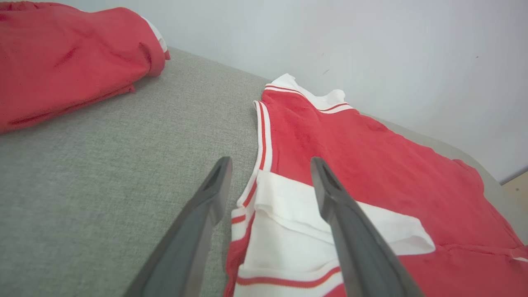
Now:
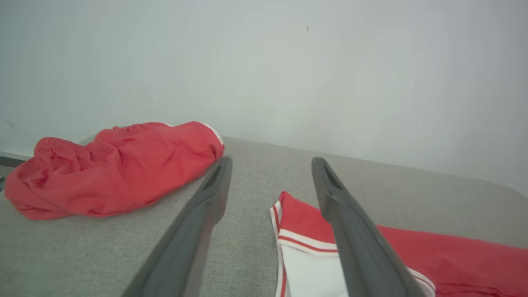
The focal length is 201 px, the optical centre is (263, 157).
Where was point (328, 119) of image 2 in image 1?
[311, 53]
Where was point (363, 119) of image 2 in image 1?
[350, 61]
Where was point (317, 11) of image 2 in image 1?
out of view
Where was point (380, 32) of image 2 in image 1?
out of view
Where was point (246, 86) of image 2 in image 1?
out of view
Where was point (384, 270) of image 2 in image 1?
on the gripper
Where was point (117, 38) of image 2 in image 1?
out of view
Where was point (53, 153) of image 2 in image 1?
out of view
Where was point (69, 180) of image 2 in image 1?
out of view
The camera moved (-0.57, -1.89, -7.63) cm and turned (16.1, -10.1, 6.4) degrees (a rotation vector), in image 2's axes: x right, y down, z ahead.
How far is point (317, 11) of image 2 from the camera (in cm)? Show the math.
In image 1: out of view, so can't triangulate
Estimated depth ≈ 46.8 cm
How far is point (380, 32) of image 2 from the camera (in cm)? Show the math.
In image 1: out of view, so can't triangulate
Estimated depth ≈ 48.7 cm
